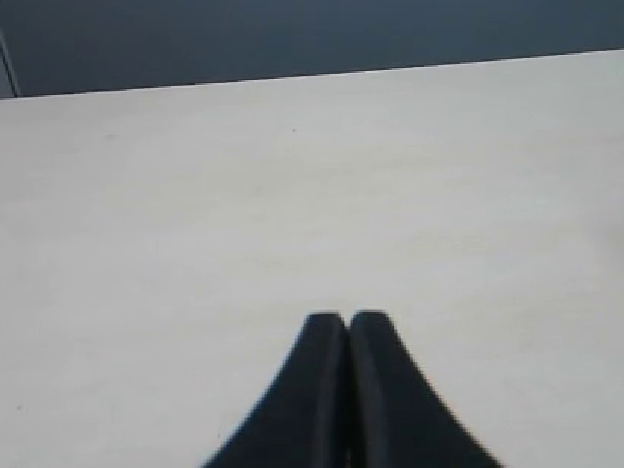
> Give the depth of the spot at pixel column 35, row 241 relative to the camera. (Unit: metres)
0.486 metres, roughly.
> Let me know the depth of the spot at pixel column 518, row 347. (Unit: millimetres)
Close to 375 millimetres.
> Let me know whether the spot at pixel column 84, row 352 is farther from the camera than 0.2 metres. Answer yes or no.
yes
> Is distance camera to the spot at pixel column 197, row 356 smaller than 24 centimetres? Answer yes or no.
no
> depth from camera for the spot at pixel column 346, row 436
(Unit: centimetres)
9.6 centimetres from the camera.
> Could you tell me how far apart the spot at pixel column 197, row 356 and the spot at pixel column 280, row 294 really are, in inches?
~2.4 inches
